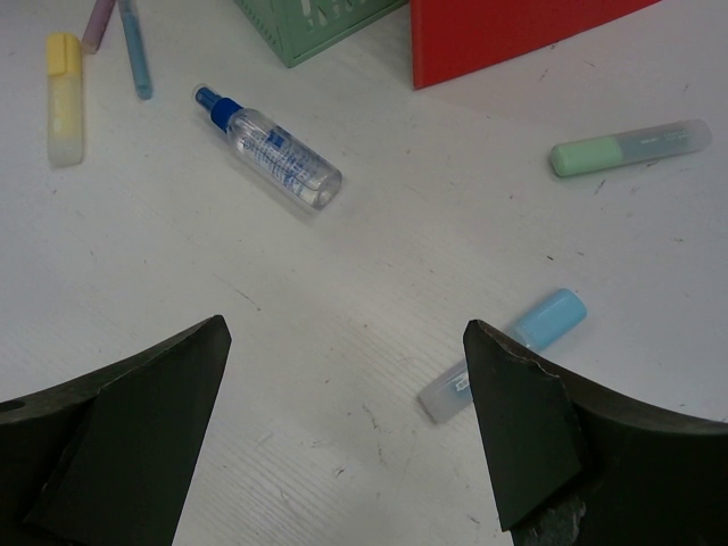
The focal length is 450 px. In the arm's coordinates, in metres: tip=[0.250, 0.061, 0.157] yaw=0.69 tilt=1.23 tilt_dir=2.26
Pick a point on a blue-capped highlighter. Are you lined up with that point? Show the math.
Blue-capped highlighter: pixel (551, 319)
Spot straight below the gripper: (356, 380)
Offset right in the image ≈ 0.122 m
Offset up in the image ≈ 0.036 m
Image right, in the arm's axes = (cos(yaw), sin(yaw)) = (cos(0.69), sin(0.69)) = (0.771, 0.637)
Image up, in the arm's axes = (-sin(yaw), cos(yaw)) = (-0.637, 0.771)
Move = offset right * image right + offset up * image up = 0.122 * (0.771, 0.637) + 0.036 * (-0.637, 0.771) = (0.071, 0.105) m
New position = tip + move = (0.250, 0.061) + (0.071, 0.105) = (0.321, 0.166) m
Length of the move = sqrt(0.071^2 + 0.105^2) = 0.127 m
Lined up (within 0.02 m)? 0.127 >= 0.02, so no
